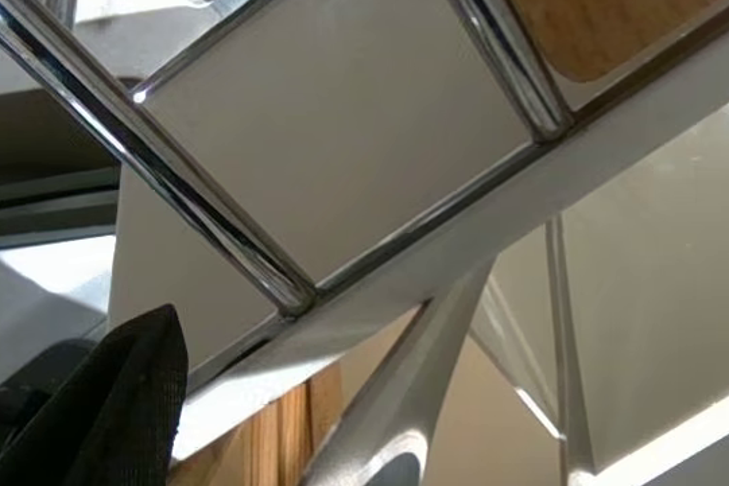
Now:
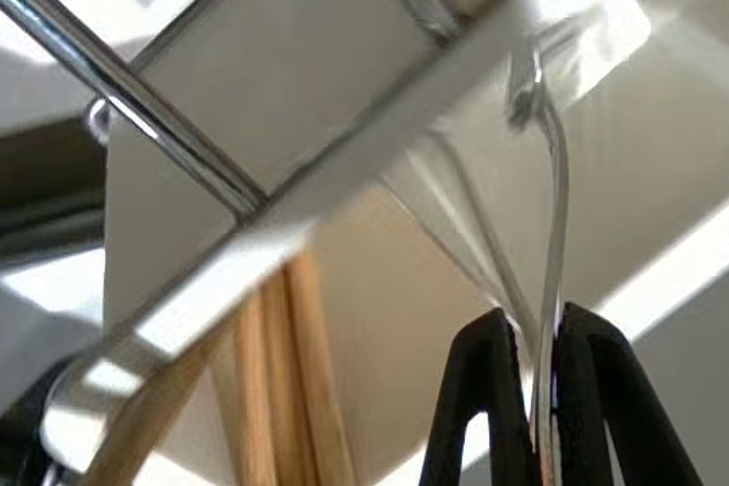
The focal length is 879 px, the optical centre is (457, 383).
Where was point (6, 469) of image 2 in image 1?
out of view
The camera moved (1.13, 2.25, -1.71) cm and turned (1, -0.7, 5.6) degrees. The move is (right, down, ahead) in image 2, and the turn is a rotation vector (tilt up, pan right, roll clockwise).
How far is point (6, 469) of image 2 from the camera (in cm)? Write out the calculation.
In image 1: out of view, so can't triangulate
Depth by eye ≈ 53.7 cm
